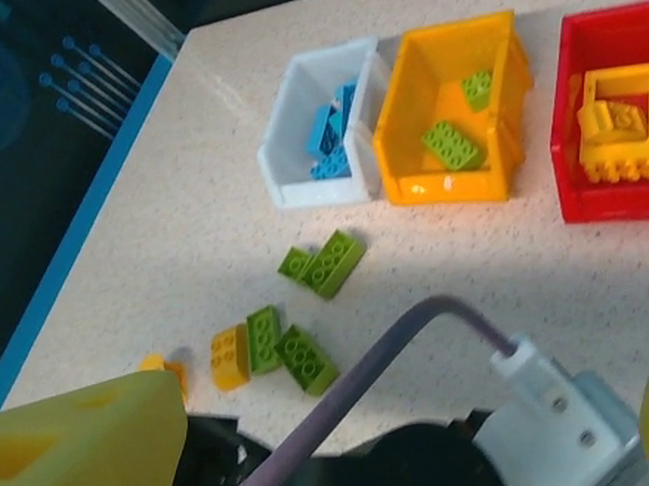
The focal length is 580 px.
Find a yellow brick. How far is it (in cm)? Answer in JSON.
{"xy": [231, 355], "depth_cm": 56.2}
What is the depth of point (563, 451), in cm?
23.9
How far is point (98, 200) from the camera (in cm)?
87.8
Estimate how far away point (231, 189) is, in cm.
72.9
